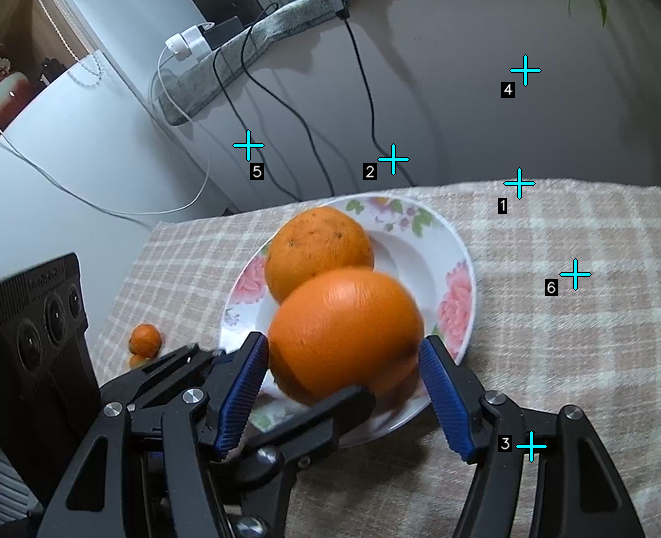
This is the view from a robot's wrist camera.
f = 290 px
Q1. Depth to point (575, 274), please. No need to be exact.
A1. about 140 millimeters

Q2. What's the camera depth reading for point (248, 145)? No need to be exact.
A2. about 496 millimeters

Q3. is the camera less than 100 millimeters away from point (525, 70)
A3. no

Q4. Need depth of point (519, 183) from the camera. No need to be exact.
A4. about 198 millimeters

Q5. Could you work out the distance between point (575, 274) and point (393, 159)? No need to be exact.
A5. about 348 millimeters

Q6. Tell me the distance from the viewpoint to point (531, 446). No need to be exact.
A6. about 59 millimeters

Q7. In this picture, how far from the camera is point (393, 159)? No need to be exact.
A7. about 433 millimeters

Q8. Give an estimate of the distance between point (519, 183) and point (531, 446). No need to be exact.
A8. about 211 millimeters

